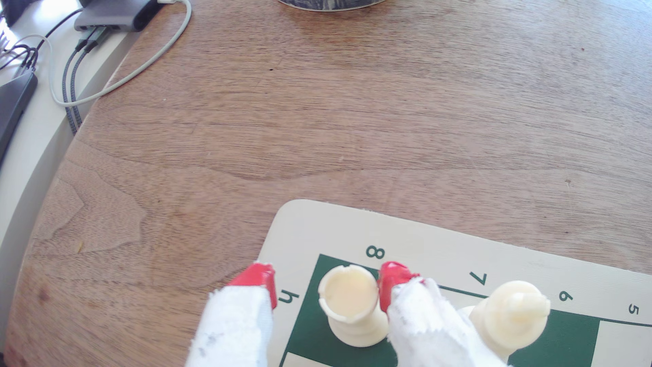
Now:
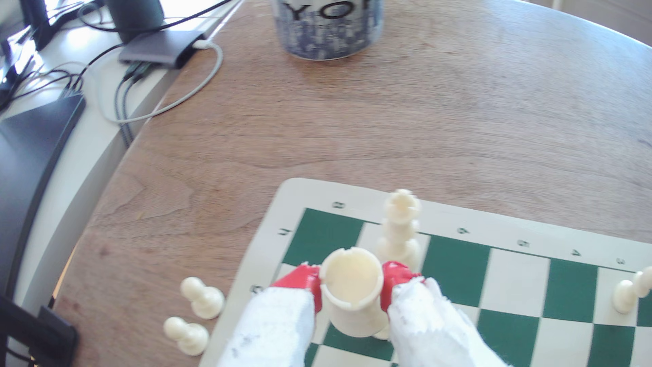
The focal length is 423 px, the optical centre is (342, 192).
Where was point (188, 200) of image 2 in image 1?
[138, 230]
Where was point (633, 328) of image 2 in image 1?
out of view
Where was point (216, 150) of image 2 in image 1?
[179, 148]
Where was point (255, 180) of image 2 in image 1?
[236, 201]
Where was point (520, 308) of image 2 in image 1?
out of view
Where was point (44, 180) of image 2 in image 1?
out of view
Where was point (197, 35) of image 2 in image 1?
out of view
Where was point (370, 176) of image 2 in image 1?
[421, 198]
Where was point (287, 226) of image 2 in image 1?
[291, 286]
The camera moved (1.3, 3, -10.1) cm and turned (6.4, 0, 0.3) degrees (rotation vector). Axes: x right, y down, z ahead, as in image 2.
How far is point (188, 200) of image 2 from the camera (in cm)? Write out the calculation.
Same point in image 1: (138, 230)
Lens distortion: too large to triangulate
Depth by eye ≈ 26.1 cm
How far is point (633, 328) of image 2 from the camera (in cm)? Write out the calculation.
Same point in image 1: out of view, so can't triangulate
Depth by eye ≈ 17.7 cm
